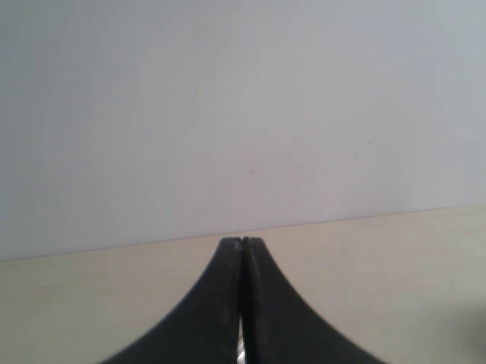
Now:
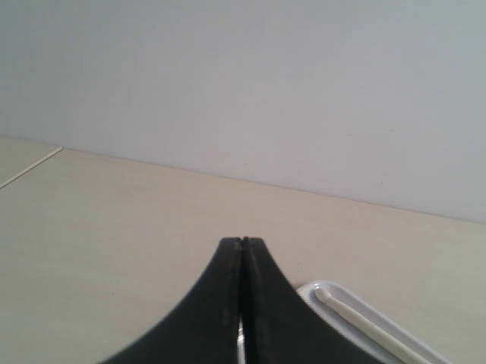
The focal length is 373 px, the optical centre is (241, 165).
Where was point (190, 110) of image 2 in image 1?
[95, 191]
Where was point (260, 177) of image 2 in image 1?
[183, 233]
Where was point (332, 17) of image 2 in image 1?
[204, 79]
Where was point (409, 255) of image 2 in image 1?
[329, 268]
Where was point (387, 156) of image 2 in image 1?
[289, 182]
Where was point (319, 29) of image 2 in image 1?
[195, 91]
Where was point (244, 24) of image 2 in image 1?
[124, 102]
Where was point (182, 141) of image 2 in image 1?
[95, 222]
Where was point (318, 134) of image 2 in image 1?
[224, 180]
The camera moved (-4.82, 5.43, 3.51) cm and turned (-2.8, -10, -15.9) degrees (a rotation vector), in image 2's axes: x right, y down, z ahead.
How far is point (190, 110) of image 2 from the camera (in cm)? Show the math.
Same point in image 1: (95, 191)
Lens distortion: small
With the camera's turn undone = (95, 191) rotated by (2.8, 10, 15.9) degrees = (166, 142)
Shift in y = 142 - 110 = 32 px
Pixels from centre = 142 - 165 = -23 px
Depth = (focal length * move down - pixels from centre * move ahead) / shift = (373 * 5.43 - (-23) * 3.51) / 32 = (2025.39 - (-80.73)) / 32 = 2106.12 / 32 = 65.8 cm
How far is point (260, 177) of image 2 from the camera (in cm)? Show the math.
Same point in image 1: (183, 233)
Lens distortion: small
With the camera's turn undone = (183, 233) rotated by (2.8, 10, 15.9) degrees = (234, 204)
Shift in y = 204 - 177 = 27 px
Pixels from centre = 204 - 165 = 39 px
Depth = (focal length * move down - pixels from centre * move ahead) / shift = (373 * 5.43 - 39 * 3.51) / 27 = (2025.39 - 136.89) / 27 = 1888.5 / 27 = 69.9 cm
